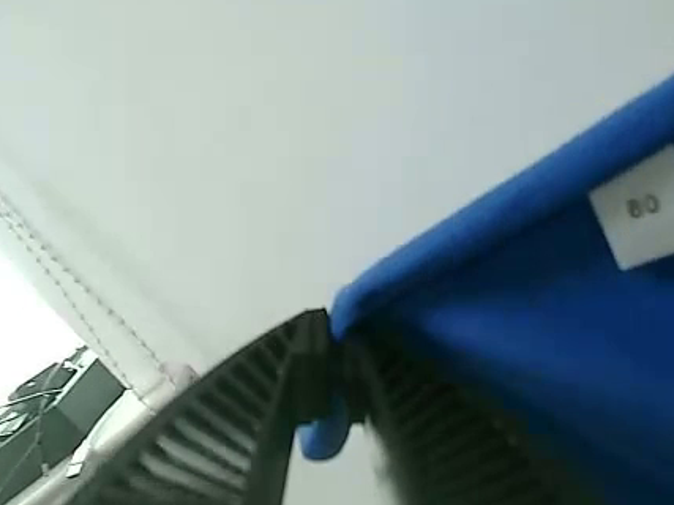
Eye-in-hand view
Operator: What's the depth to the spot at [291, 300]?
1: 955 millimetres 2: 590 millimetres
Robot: 2
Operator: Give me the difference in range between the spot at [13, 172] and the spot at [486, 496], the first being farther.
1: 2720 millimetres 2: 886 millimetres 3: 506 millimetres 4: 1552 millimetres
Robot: 3
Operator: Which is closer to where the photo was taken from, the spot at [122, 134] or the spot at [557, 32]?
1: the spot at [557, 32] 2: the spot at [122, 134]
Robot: 1
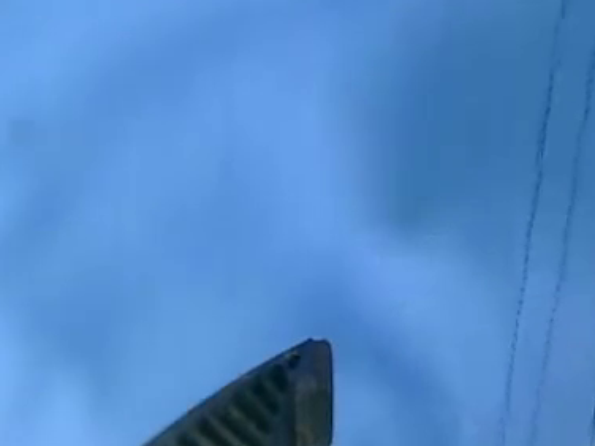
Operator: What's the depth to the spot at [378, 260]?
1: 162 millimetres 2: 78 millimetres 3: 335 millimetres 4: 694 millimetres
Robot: 1
